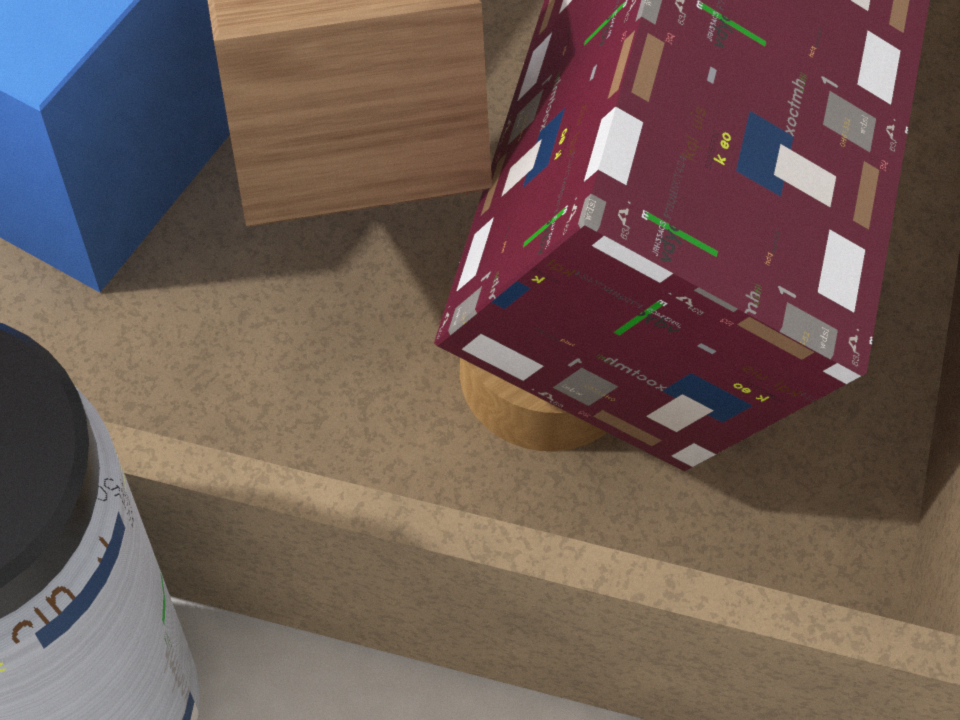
the spot at pixel column 290, row 155 observed depth:
16.3 inches.
estimated depth of the spot at pixel column 667, row 354:
15.4 inches.
viewer distance to the spot at pixel column 874, row 445:
18.3 inches.
the spot at pixel column 783, row 402 camera range:
15.6 inches.
depth to the spot at pixel column 819, row 241:
15.2 inches.
